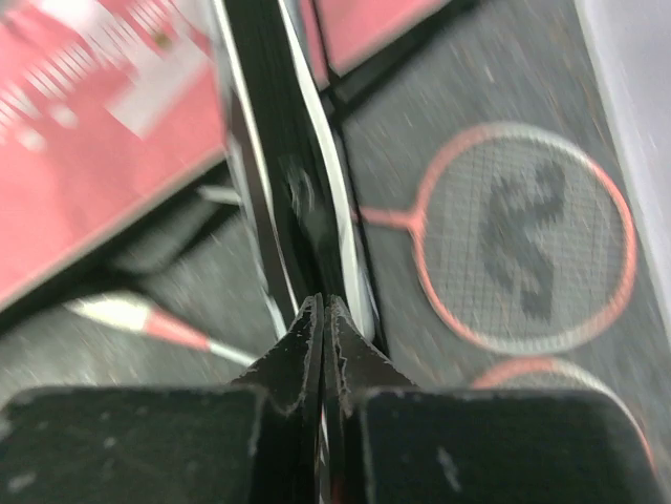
So how far away from us is the surface at (417, 284) in this picture in inches? Roughly is fine.
Answer:
approx. 15 in
distance from camera to the surface at (221, 183) in inches? Roughly is fine.
Answer:
approx. 13 in
quick q: the surface at (22, 194) farther from cam than the surface at (196, 347)? Answer yes or no.
Answer:
no
Give the range difference of the surface at (532, 358) relative to the surface at (189, 93). [inches] Roughly is fine.
Answer:
approx. 4 in
